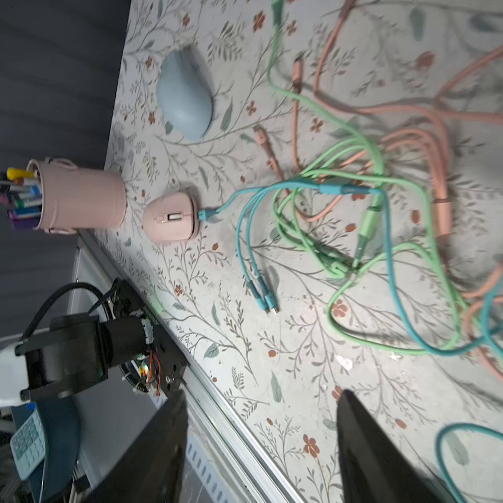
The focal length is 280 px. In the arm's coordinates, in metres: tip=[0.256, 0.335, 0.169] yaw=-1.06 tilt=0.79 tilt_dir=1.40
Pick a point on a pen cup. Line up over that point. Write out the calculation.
Pen cup: pixel (80, 198)
Spot straight below the gripper: (392, 316)
Error right in the image ≈ -0.422 m
Error up in the image ≈ 0.117 m
Image right, in the arm's axes = (cos(yaw), sin(yaw)) = (cos(-1.06), sin(-1.06)) = (0.489, -0.872)
Image up, in the arm's axes = (-sin(yaw), cos(yaw)) = (0.872, 0.489)
Move = error right · image right + error up · image up = -0.422 · (0.489, -0.872) + 0.117 · (0.872, 0.489) = (-0.104, 0.425) m
Goal = tip + move = (0.256, 0.335) + (-0.104, 0.425) = (0.152, 0.760) m
Distance to move = √((-0.104)² + 0.425²) = 0.438 m
Lined up already (within 0.02 m)? 0.438 ≥ 0.02, so no
